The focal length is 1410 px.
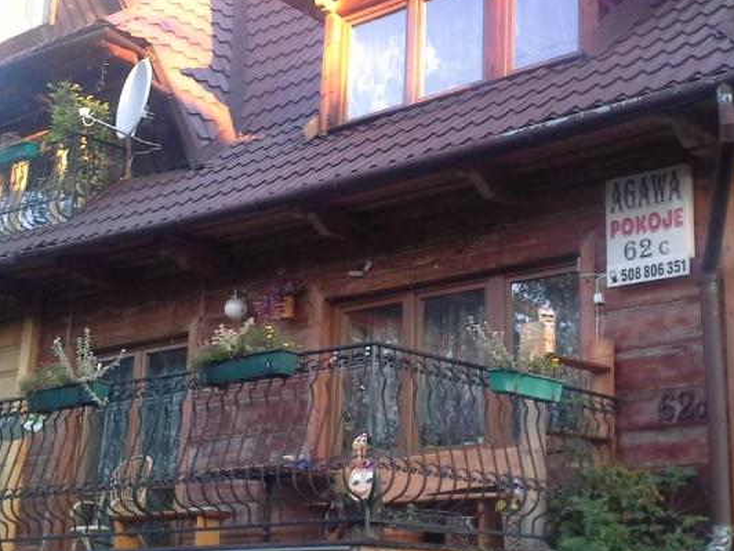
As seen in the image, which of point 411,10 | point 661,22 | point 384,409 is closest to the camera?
point 384,409

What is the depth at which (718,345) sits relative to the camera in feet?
30.1

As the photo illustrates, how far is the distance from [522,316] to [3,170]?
6908 millimetres

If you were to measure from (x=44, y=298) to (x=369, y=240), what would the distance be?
4033 millimetres

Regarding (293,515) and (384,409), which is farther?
(293,515)

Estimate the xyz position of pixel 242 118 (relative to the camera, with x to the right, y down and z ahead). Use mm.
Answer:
(-1268, -1600, 14295)

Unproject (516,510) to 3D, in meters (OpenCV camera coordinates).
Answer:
(0.96, 1.51, 9.09)

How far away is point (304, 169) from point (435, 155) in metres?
1.82

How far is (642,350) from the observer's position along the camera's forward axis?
963cm

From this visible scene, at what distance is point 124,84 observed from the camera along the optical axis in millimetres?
14050

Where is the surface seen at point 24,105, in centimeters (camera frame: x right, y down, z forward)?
(-383, -190, 1578)

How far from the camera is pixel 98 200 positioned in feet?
44.9

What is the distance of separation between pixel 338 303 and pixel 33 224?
4120 mm

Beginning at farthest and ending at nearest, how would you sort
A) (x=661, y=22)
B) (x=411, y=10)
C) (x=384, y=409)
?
1. (x=411, y=10)
2. (x=661, y=22)
3. (x=384, y=409)

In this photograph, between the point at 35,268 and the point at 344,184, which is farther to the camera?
the point at 35,268

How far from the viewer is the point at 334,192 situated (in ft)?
35.4

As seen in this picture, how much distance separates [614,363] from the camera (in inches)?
382

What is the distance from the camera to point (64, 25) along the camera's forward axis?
15407 mm

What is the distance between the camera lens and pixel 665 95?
8871 millimetres

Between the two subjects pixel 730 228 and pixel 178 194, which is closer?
pixel 730 228

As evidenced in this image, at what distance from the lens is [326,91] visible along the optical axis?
497 inches

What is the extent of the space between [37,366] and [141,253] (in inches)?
72.9

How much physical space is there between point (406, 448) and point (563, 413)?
1.13m
